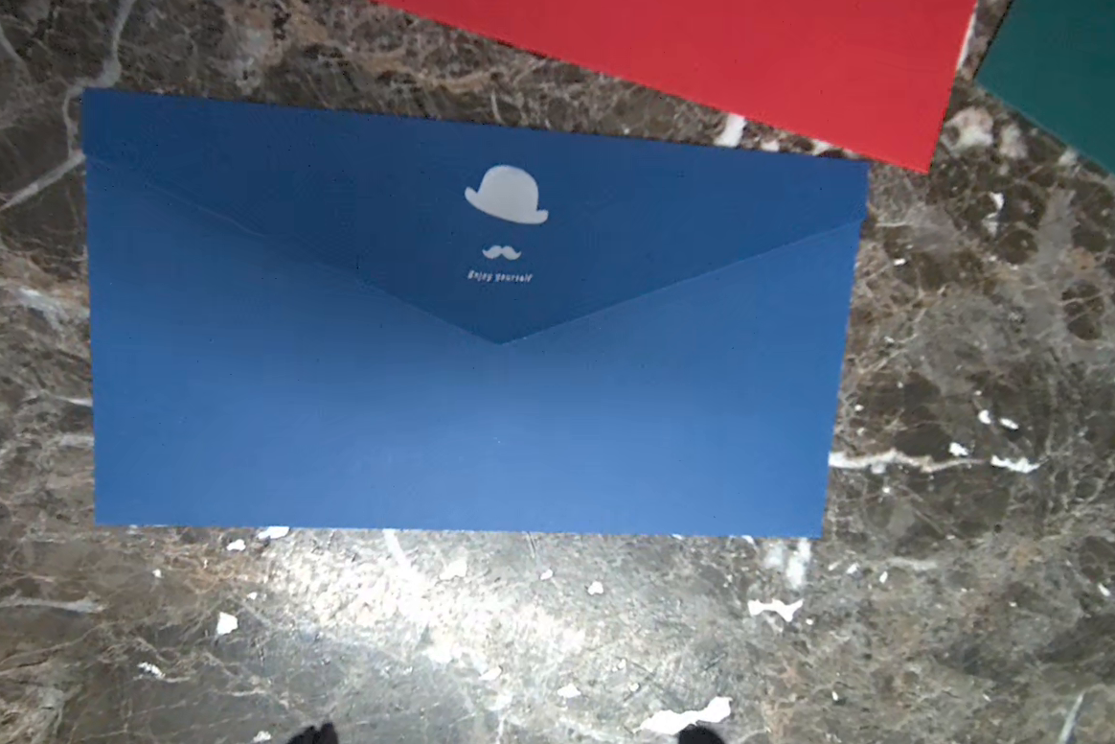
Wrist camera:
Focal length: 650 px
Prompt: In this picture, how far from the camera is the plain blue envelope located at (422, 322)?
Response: 18.5 centimeters

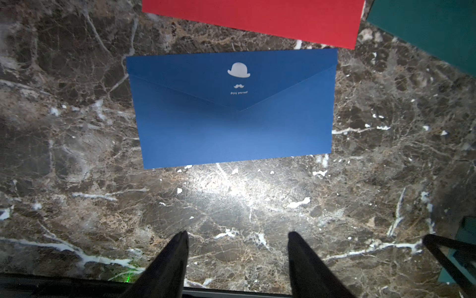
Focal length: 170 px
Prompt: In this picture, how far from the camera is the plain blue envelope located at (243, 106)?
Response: 17.7 centimeters

